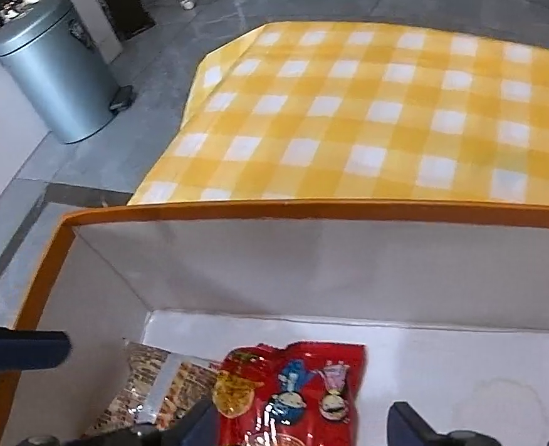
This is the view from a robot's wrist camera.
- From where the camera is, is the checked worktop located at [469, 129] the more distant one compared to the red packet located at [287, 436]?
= yes
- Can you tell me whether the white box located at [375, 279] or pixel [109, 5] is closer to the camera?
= white box located at [375, 279]
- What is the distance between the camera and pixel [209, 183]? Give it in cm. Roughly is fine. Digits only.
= 40
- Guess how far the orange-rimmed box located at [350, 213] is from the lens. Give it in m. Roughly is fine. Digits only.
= 0.20
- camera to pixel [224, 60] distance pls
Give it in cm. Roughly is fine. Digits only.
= 59
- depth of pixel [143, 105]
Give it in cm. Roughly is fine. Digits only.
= 129
